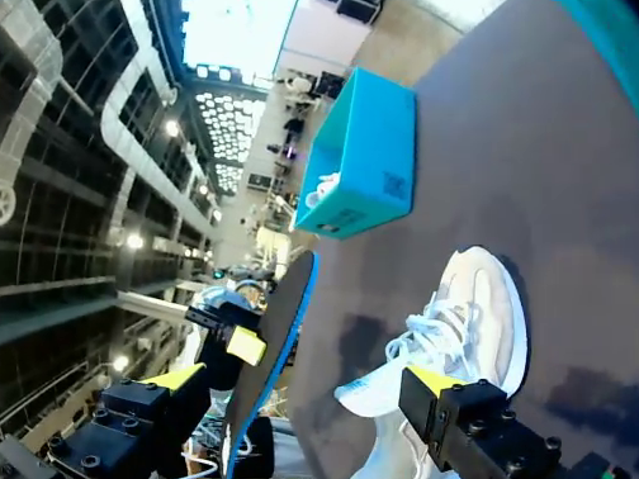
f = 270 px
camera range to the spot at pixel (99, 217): 413 centimetres
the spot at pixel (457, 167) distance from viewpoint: 35 centimetres
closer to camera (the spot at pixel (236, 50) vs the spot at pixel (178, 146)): The spot at pixel (236, 50)
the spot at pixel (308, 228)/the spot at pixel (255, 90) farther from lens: The spot at pixel (255, 90)
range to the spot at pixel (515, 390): 17 centimetres
